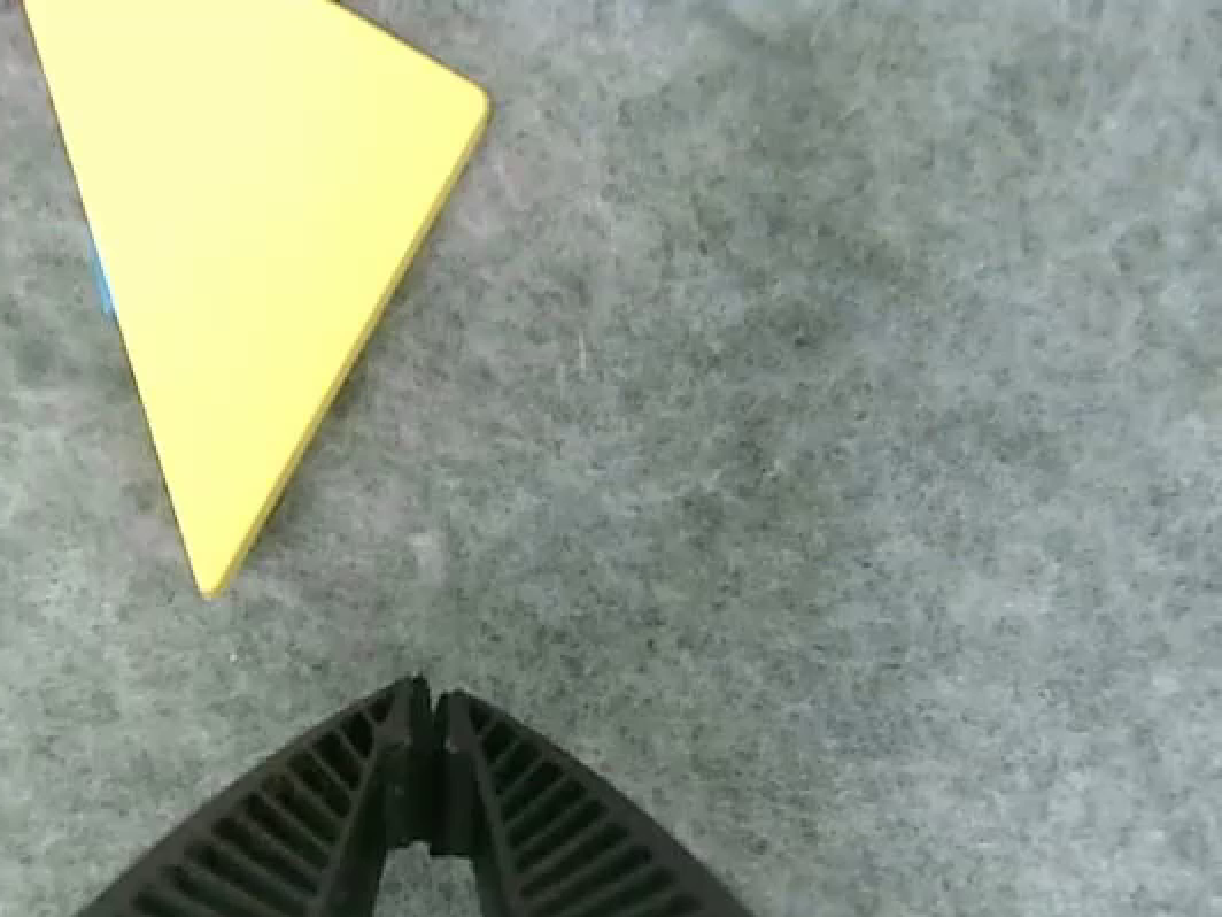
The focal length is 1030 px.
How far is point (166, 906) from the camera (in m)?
0.088
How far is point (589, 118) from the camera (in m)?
0.143
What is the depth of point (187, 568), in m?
0.132
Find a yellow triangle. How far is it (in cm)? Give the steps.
Position in the image: (269, 150)
Endpoints: (114, 299), (444, 201)
Size in the image = sqrt((444 - 114)**2 + (299 - 201)**2) = 344 px
Physical size ~ 4.3 cm
Distance from the camera = focal length * physical size / size in the image = 1030 * 4.3 / 344 = 12.9 cm
